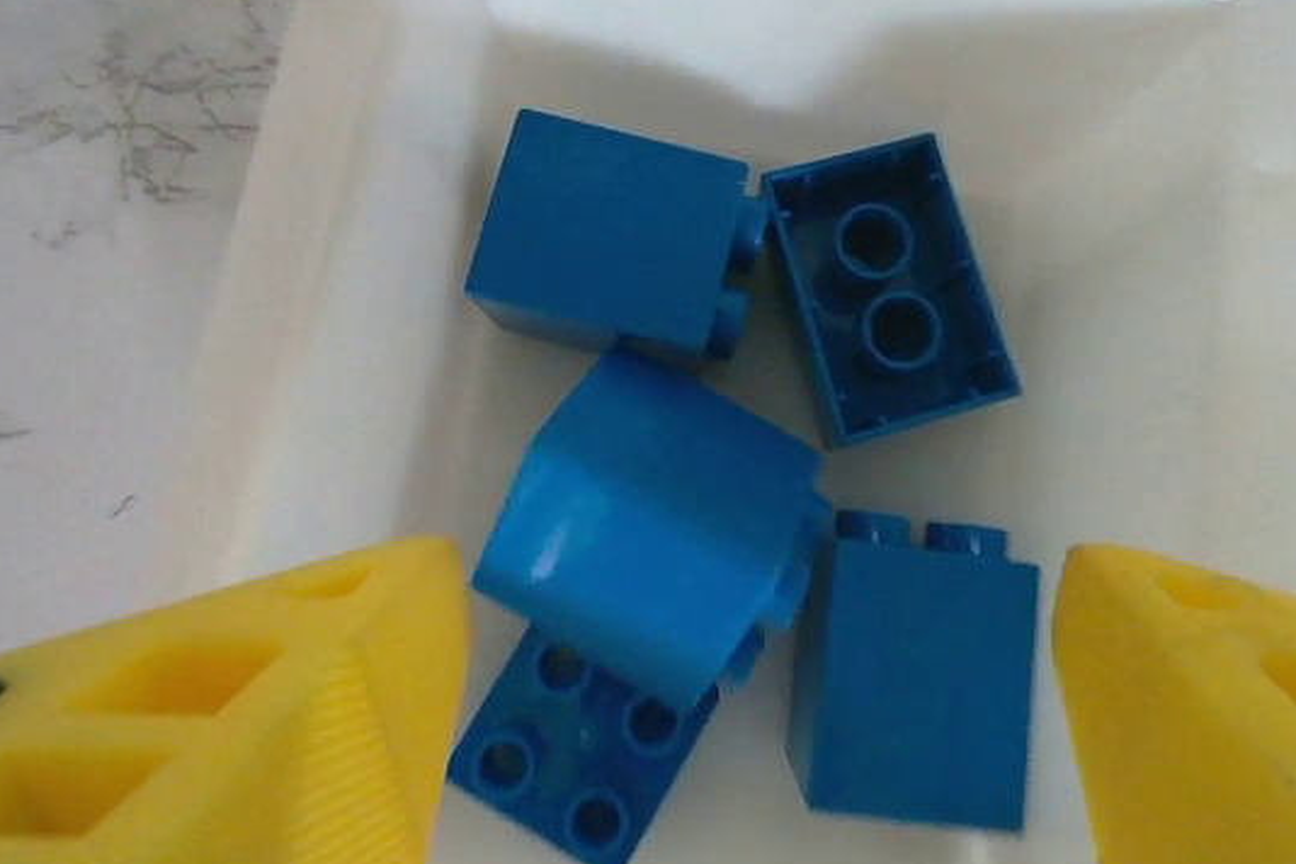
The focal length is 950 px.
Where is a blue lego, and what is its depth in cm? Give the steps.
Pixel: (887, 292)
Edge pixels: (851, 155), (925, 421)
Size in the image = √((925 - 851)² + (421 - 155)²) = 276 px
True size ≈ 4.6 cm
Distance = focal length · true size / size in the image = 950 · 4.6 / 276 = 15.8 cm
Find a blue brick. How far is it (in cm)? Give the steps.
Pixel: (573, 753)
Edge pixels: (494, 690), (667, 787)
Size in the image = √((667 - 494)² + (787 - 690)²) = 198 px
True size ≈ 3.0 cm
Distance = focal length · true size / size in the image = 950 · 3.0 / 198 = 14.4 cm
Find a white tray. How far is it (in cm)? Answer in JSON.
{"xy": [1161, 105], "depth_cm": 13.1}
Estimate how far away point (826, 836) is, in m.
0.163
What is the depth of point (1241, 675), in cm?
6.7
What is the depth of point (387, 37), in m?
0.111
